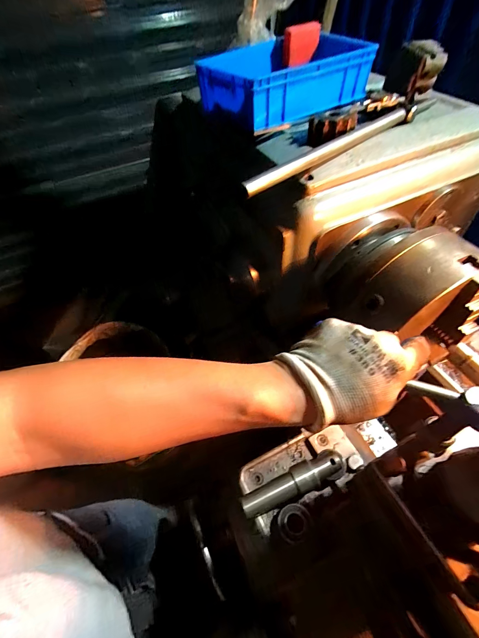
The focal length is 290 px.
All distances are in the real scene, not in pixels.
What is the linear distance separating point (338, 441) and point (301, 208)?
0.40 meters

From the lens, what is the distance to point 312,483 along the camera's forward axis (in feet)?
1.47

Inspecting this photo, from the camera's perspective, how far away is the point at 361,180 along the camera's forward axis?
475 millimetres

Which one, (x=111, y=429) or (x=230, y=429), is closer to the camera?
(x=111, y=429)

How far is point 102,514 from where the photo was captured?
538 millimetres

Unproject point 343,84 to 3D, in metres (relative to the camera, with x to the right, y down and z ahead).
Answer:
(0.194, -0.436, 0.542)

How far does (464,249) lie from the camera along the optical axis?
394 millimetres

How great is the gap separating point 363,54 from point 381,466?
2.178 feet

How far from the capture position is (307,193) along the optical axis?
1.482 feet

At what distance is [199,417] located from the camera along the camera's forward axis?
23.5cm

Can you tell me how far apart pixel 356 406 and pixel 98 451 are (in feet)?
0.68

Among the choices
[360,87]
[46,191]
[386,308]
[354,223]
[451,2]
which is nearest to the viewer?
[386,308]

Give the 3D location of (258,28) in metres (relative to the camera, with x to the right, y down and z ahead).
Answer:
(0.041, -0.607, 0.609)

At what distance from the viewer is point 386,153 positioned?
0.47 m

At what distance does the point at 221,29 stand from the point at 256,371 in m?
1.68

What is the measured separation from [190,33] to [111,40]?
1.118ft

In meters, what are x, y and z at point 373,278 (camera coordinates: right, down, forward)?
(0.193, -0.058, 0.420)

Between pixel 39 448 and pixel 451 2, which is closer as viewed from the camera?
pixel 39 448

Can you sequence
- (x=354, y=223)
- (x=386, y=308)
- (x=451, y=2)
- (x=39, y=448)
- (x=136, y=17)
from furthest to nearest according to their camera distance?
(x=136, y=17) > (x=451, y=2) > (x=354, y=223) > (x=386, y=308) > (x=39, y=448)

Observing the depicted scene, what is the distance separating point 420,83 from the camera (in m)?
0.53

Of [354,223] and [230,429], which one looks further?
[354,223]

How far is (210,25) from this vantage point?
1257 millimetres

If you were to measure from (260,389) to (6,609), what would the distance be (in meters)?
0.23
